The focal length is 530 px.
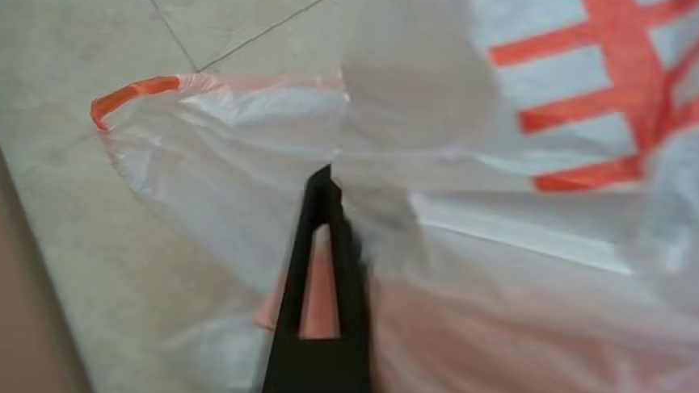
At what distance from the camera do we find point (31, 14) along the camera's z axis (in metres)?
0.87

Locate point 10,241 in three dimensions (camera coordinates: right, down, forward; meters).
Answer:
(-0.428, 0.057, 0.623)

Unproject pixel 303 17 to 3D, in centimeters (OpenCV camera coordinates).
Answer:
(-7.5, -28.1, 82.3)

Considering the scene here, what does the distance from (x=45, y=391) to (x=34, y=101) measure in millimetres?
490

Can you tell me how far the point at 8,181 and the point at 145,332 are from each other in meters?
0.33

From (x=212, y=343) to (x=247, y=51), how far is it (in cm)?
46.2

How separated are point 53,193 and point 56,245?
0.09 metres

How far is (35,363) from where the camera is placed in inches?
20.30

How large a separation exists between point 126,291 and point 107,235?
0.09m

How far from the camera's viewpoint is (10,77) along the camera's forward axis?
813 millimetres

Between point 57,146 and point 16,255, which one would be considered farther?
point 57,146

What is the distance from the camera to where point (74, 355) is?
602 millimetres

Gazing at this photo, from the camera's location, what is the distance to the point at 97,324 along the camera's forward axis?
2.065ft

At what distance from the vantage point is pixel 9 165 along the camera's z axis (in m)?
0.74

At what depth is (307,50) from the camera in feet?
2.60

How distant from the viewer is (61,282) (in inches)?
25.89

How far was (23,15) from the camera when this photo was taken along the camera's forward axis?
2.856 feet

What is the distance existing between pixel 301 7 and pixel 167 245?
43.0 cm

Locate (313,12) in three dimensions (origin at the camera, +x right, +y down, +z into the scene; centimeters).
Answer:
(-5.9, -28.9, 82.7)
